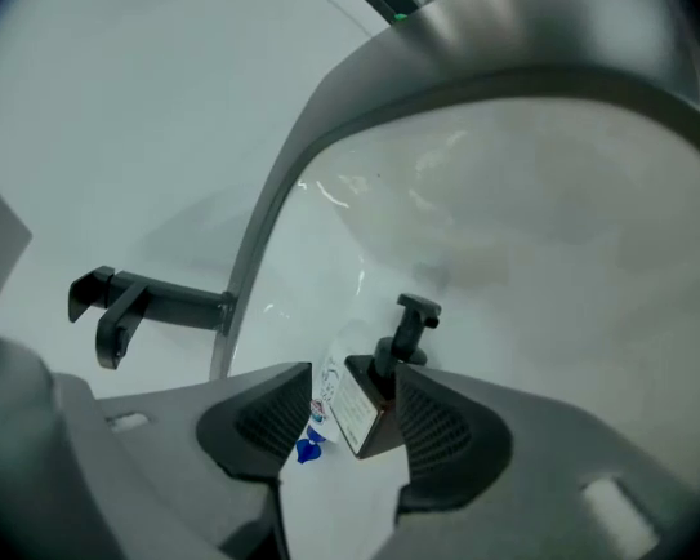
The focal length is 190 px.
From where this photo was taken, how far away is the spot at pixel 315,284, in m? Answer in JSON.
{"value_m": 0.220}
i need the depth for the spot at pixel 226,136
In m, please. Answer in JSON.
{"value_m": 0.209}
Checking: how far is the spot at pixel 326,248 from my camera right now, in m? Answer in JSON.
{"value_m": 0.213}
